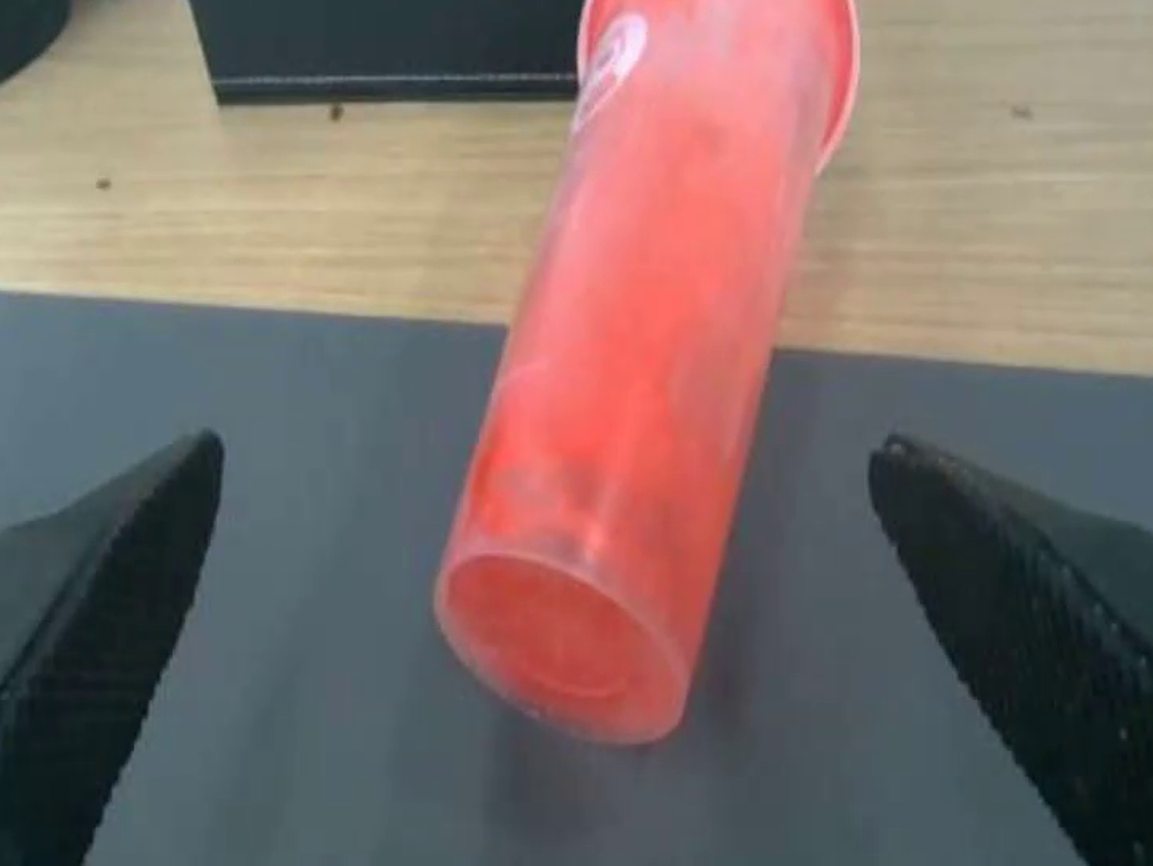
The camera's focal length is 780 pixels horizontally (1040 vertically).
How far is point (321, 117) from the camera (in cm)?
36.3
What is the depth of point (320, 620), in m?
0.209
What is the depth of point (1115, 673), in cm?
7.7
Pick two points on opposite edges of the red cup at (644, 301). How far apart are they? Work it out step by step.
Actual span ≈ 6.0 cm
Edge pixels: (533, 273), (776, 336)
Span in the image = √((776 - 533)² + (336 - 273)²) = 251 px
